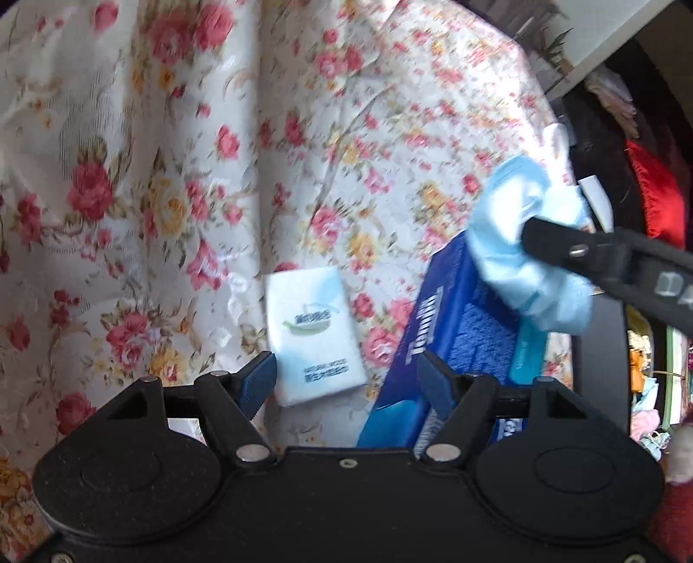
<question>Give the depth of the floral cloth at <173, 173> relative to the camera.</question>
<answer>13.4 cm.</answer>
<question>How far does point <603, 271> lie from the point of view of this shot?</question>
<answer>7.3 cm.</answer>
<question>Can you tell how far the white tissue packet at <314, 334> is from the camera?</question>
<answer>17.1 cm.</answer>
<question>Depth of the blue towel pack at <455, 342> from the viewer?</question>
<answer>16.4 cm.</answer>
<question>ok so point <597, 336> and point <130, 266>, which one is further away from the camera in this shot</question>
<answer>Point <597, 336>.</answer>
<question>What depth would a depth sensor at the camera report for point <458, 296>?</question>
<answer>17.7 cm.</answer>
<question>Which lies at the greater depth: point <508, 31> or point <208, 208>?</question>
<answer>Point <508, 31>.</answer>
